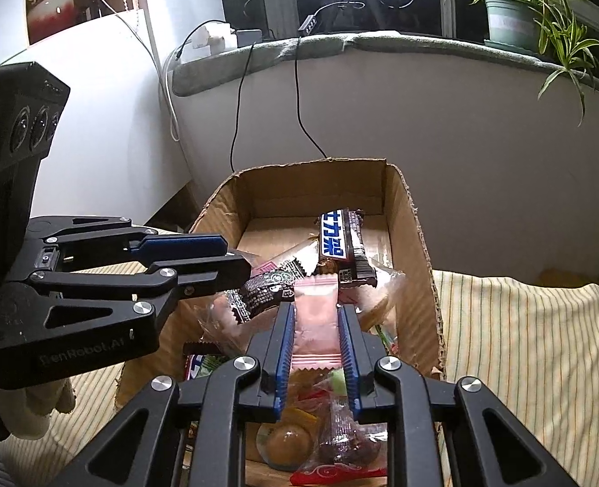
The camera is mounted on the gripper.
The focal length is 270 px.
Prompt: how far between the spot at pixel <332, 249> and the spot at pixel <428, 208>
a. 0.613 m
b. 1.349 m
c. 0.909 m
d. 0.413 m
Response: d

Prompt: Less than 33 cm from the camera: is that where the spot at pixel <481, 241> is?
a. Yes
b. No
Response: b

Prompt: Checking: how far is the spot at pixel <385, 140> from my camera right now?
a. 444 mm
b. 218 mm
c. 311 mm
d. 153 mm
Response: a

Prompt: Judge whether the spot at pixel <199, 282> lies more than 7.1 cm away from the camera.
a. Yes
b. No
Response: a

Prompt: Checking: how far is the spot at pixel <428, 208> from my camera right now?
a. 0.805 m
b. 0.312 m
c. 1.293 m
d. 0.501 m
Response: d

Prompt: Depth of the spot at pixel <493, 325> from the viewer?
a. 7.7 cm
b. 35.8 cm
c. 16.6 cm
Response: c

